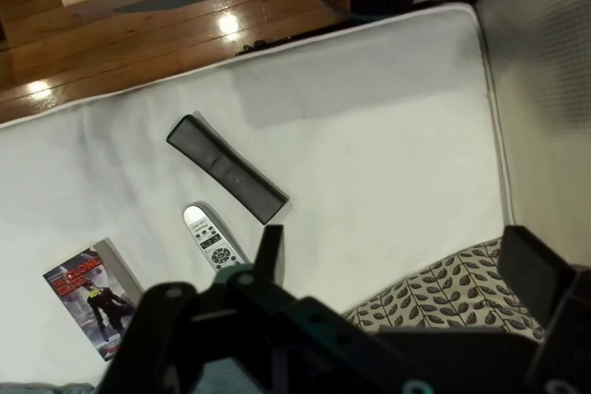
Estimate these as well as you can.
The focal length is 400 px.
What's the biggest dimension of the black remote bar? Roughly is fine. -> About 193 mm
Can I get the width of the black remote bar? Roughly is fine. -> About 51 mm
